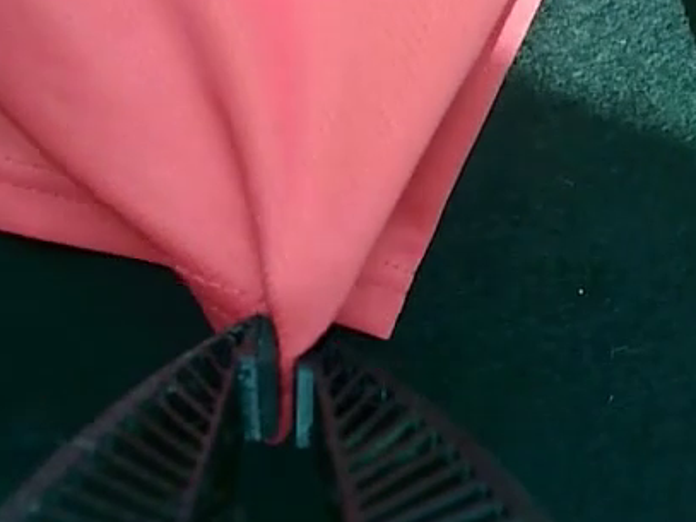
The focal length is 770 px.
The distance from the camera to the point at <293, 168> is 13.8 centimeters.
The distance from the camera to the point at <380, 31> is 14.1 centimeters.
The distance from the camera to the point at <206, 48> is 13.8 centimeters.
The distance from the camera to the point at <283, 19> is 13.9 centimeters.
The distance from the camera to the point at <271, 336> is 13.4 centimeters.
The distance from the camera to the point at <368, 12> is 14.0 centimeters.
